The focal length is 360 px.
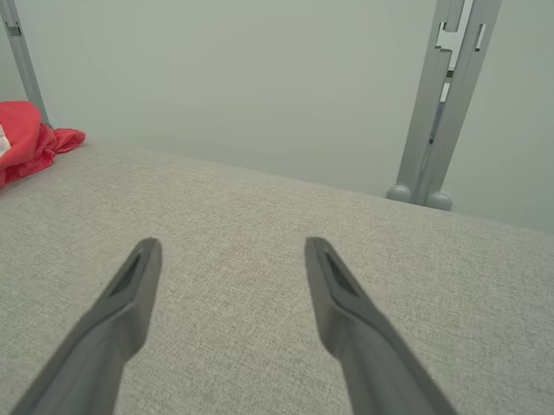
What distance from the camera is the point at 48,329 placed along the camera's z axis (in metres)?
0.205

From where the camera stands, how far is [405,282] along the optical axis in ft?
0.862

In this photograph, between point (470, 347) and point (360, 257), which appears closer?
point (470, 347)

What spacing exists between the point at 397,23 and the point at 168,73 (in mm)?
435

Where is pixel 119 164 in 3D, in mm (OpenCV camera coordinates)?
(-194, -54, 429)

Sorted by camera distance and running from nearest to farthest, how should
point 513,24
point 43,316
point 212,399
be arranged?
point 212,399, point 43,316, point 513,24

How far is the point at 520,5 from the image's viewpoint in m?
0.502

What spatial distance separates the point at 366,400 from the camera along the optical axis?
0.069 metres

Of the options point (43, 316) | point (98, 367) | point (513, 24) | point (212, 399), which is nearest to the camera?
point (98, 367)

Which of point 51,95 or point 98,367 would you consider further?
point 51,95

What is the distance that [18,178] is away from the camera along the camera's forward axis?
1.231ft

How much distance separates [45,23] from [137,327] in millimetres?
999

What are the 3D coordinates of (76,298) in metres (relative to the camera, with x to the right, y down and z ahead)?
(-0.136, 0.062, 0.228)

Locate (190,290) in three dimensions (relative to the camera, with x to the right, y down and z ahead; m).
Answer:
(-0.059, 0.057, 0.240)

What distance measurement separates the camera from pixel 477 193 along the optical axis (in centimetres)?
63.0

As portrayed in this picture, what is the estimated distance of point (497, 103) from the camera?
22.13 inches

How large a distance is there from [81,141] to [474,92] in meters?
0.570

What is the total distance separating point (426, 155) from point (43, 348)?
1.993 feet

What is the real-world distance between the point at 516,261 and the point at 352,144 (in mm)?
398

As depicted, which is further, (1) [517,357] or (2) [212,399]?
(1) [517,357]

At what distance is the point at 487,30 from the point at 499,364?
1.570 feet

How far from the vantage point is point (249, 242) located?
0.951 feet

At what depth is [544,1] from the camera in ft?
1.611
